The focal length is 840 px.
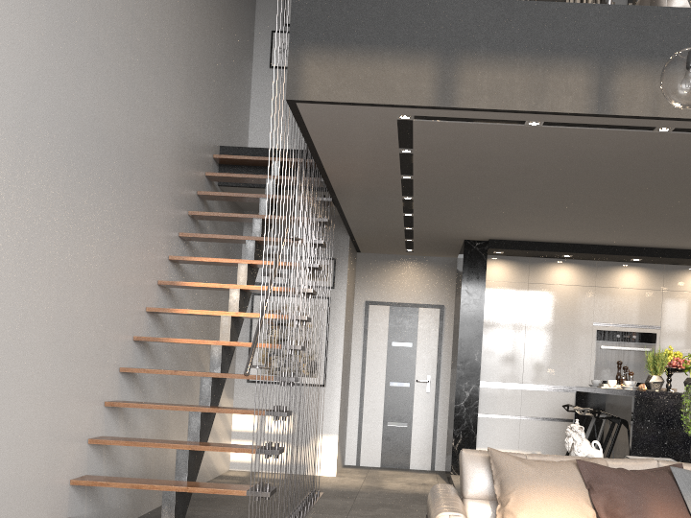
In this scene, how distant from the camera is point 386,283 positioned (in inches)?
412

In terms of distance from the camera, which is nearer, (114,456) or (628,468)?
(628,468)

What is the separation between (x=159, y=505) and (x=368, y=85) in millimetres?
3785

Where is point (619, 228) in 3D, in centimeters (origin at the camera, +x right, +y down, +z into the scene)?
(256, -28, 786)

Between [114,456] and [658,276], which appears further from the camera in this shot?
[658,276]

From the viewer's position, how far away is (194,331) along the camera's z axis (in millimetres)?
7534

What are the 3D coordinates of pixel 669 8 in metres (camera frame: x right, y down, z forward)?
(1.76, -1.35, 4.71)

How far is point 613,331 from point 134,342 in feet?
17.8

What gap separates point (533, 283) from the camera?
9258 mm

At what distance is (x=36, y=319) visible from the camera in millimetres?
4447

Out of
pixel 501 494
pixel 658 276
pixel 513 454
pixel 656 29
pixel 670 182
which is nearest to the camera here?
pixel 501 494

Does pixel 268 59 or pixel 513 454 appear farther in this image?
pixel 268 59

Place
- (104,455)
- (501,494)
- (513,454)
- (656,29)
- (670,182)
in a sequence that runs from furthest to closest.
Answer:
(670,182)
(104,455)
(656,29)
(513,454)
(501,494)

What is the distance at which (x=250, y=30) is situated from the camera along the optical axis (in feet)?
31.3

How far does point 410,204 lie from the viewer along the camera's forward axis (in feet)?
24.5

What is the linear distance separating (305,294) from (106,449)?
179 centimetres

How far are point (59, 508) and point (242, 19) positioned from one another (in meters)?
5.89

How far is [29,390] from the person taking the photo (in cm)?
436

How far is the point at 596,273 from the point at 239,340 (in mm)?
4009

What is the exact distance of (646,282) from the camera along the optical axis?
30.0 ft

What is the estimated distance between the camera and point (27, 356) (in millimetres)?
4340

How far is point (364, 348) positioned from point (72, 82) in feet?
20.0

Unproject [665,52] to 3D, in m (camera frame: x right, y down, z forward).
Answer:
(1.74, -1.11, 4.68)
